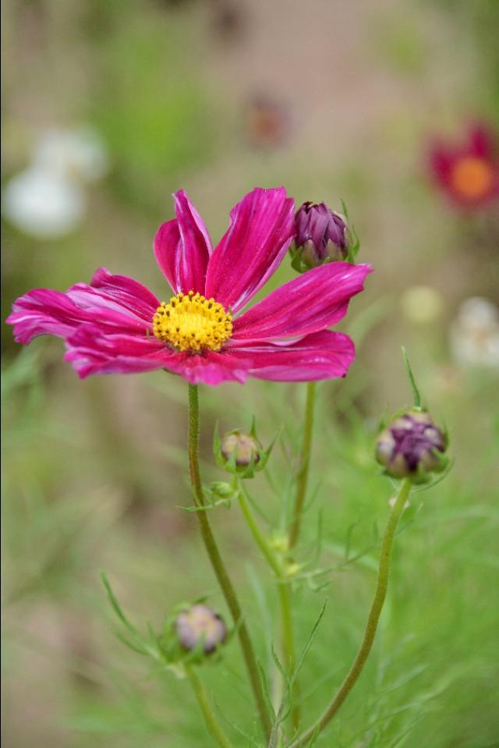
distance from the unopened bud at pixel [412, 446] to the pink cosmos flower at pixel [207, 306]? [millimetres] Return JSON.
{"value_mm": 64}
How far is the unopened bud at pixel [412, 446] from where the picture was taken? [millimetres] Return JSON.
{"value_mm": 258}
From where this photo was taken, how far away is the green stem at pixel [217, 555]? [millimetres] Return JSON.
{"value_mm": 274}
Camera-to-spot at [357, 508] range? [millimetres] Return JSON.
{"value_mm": 399}
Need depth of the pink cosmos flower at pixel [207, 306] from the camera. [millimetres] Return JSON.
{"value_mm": 301}
